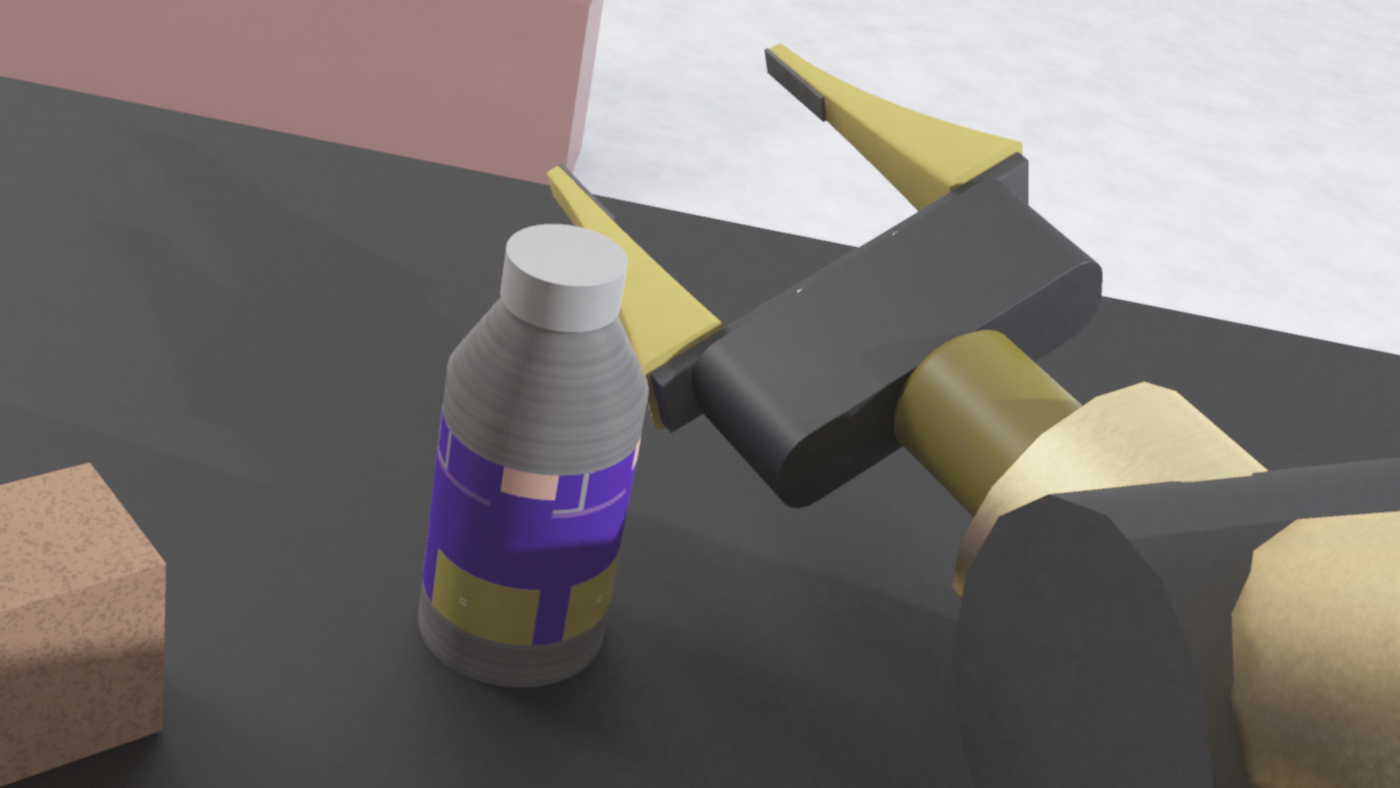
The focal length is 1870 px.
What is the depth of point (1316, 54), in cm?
298.7
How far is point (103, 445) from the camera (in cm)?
55.9
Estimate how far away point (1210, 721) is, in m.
0.386
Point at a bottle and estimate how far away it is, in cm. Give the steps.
Position in the image: (534, 466)
Edge pixels: (508, 686), (567, 225)
Size in the image = sqrt((567 - 508)^2 + (686 - 225)^2) = 465 px
Physical size: about 12.6 cm
Depth = focal length * physical size / size in the image = 1870 * 12.6 / 465 = 50.7 cm
